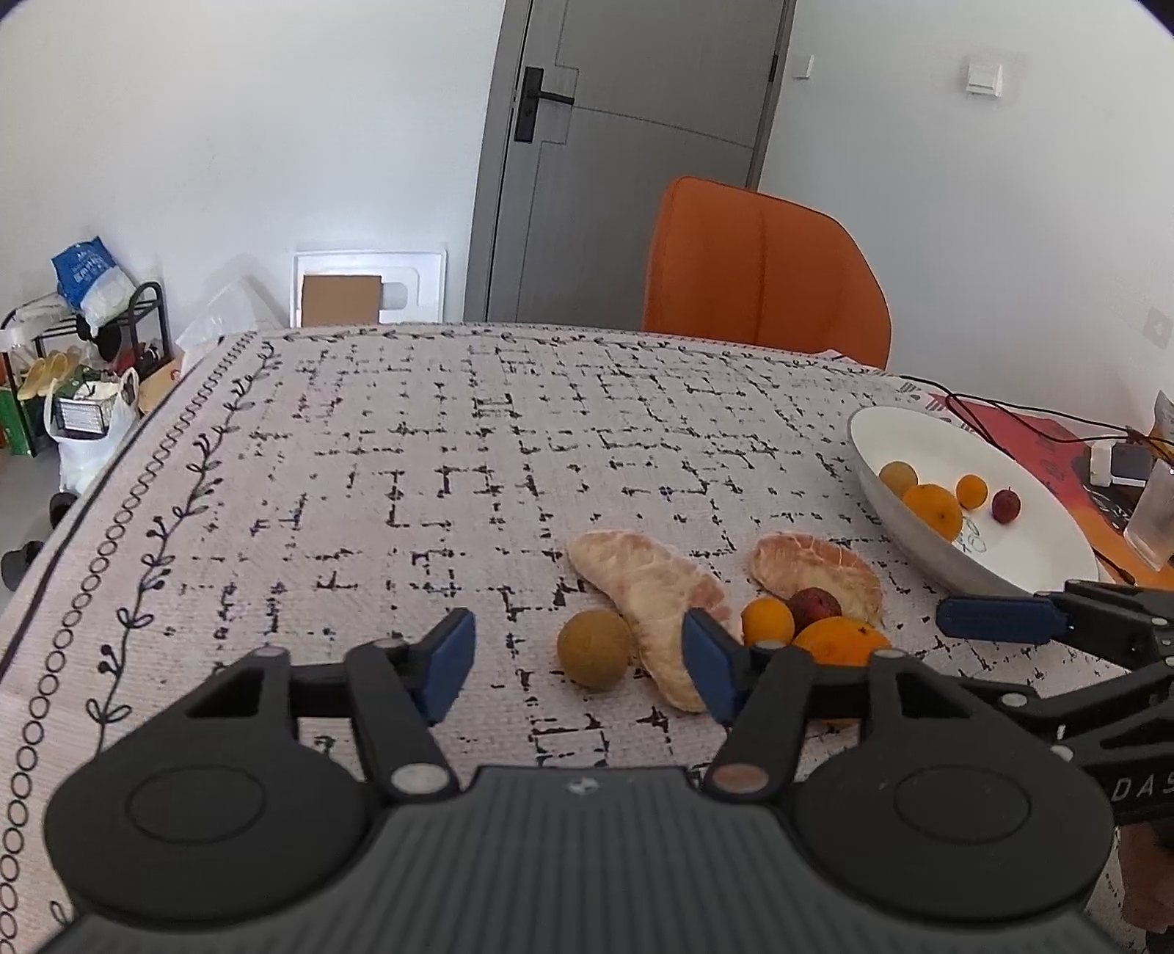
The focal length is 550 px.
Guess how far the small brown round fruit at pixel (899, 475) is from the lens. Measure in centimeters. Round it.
30 cm
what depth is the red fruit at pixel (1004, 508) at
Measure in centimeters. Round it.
31 cm
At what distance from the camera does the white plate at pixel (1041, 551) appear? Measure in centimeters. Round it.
28 cm
